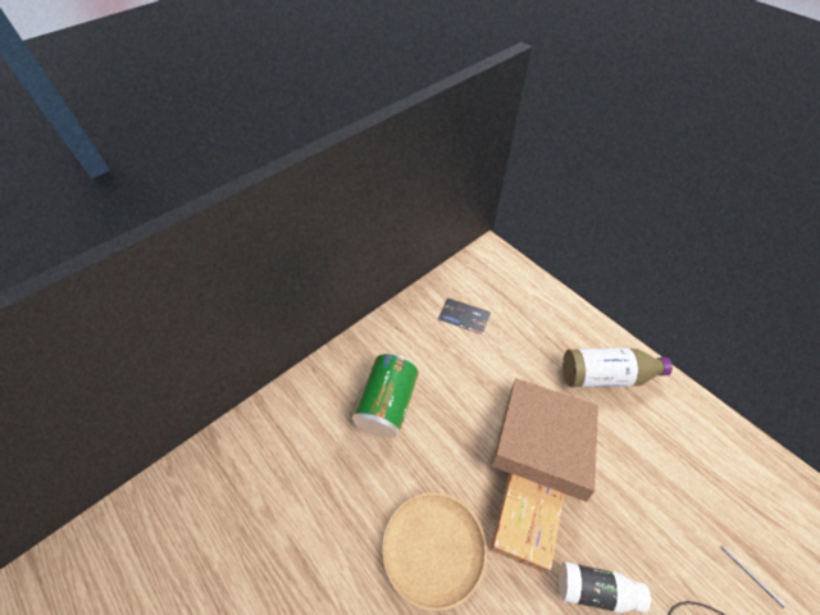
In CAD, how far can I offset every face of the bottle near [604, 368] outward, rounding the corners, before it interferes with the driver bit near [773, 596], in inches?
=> 9
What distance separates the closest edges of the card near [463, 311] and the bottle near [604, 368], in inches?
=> 5
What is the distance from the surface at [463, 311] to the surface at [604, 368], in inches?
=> 10
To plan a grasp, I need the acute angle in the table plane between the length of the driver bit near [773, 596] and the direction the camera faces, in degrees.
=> 38
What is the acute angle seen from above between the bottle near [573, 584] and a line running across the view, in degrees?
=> 11
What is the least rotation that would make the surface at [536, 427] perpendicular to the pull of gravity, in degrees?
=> 17
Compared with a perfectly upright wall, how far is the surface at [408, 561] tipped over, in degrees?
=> 90
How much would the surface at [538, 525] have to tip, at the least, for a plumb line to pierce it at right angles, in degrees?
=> 0
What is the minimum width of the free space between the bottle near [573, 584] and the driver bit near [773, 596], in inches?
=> 5
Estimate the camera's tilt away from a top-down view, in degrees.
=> 35
